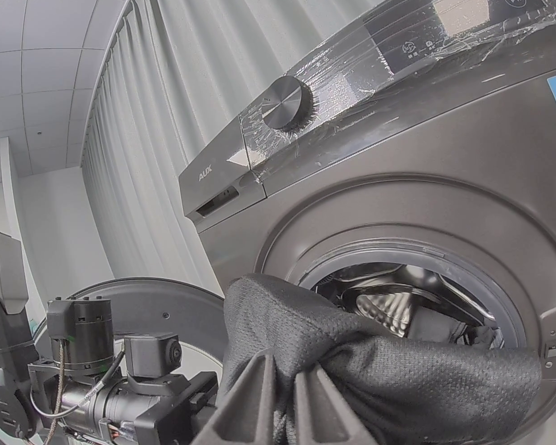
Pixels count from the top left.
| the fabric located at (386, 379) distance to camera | 6.7cm |
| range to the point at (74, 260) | 289.7cm |
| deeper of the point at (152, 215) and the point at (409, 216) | The point at (152, 215) |
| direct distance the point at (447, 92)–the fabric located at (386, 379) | 20.5cm |
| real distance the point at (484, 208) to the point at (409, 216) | 7.0cm |
